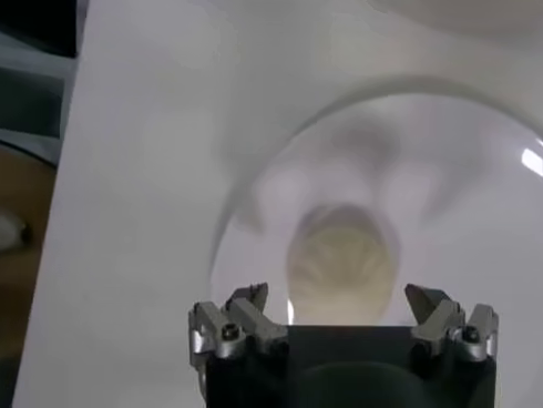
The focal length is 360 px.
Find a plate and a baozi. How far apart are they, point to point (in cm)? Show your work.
Plate: pixel (494, 199), depth ≈ 29.9 cm
Baozi: pixel (341, 266), depth ≈ 28.6 cm
Difference in the image plane ≈ 13.8 cm
Depth difference = 29.9 − 28.6 = 1.3 cm
Straight-line distance = √(difference in the image plane² + depth difference²) = √(13.8² + 1.3²) = 13.9 cm
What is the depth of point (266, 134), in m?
0.28
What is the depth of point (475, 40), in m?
0.30
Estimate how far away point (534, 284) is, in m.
0.30
